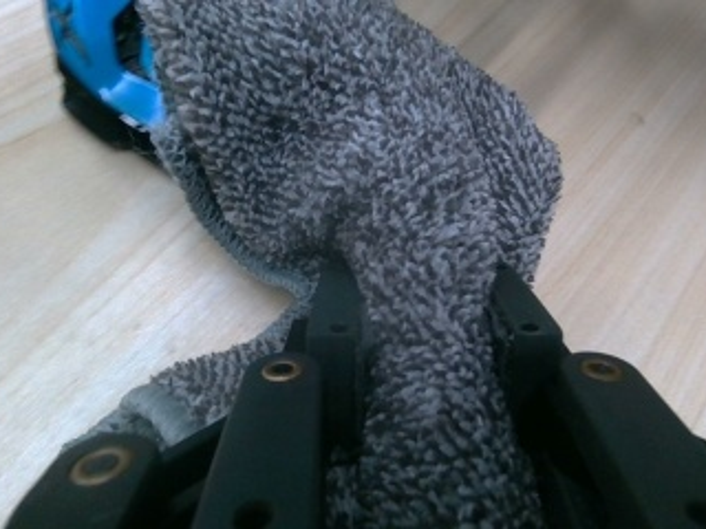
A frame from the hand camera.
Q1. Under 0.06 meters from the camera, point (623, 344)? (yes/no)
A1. no

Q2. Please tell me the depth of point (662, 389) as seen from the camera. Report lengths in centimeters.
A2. 13.3

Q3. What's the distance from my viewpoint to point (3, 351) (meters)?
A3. 0.104

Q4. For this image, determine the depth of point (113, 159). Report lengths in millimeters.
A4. 121

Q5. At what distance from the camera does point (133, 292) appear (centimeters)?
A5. 11.3

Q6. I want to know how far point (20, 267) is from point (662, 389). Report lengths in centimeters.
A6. 16.9

